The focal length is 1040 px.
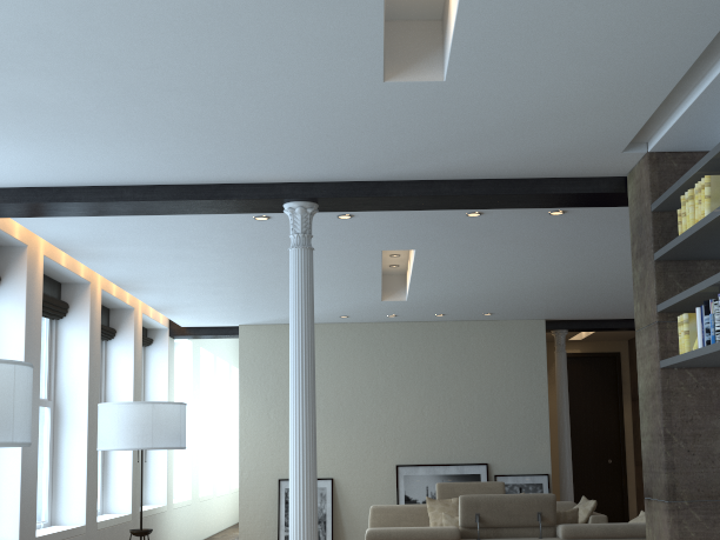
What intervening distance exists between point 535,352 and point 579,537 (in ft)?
18.2

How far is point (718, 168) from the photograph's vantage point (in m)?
5.09

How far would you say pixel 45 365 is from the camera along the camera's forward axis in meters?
9.96

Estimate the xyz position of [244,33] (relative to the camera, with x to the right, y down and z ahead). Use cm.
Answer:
(-47, -96, 428)

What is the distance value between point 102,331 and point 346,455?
368 cm

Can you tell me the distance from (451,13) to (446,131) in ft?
4.20

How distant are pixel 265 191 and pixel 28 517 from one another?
142 inches

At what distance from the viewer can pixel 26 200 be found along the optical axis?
6620 mm

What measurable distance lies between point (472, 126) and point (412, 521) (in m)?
7.07

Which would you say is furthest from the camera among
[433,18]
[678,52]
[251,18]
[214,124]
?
[214,124]

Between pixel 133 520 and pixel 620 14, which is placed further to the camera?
pixel 133 520

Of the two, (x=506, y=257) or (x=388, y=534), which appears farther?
(x=506, y=257)

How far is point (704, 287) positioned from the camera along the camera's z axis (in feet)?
16.5

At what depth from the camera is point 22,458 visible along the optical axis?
26.8ft

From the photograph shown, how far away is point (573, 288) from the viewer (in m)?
11.1

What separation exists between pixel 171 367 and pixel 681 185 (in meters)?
9.82

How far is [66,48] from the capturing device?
14.5 feet

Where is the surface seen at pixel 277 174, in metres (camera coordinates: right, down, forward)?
(-0.51, -0.58, 6.42)

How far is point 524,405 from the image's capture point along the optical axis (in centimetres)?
1345

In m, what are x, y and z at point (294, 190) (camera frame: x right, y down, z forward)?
(-0.41, -0.50, 6.60)

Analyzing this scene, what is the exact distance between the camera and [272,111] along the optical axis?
5243mm

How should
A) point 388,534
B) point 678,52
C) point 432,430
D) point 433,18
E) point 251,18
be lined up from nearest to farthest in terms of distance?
point 251,18 < point 678,52 < point 433,18 < point 388,534 < point 432,430

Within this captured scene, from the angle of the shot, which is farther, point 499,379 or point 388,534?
point 499,379
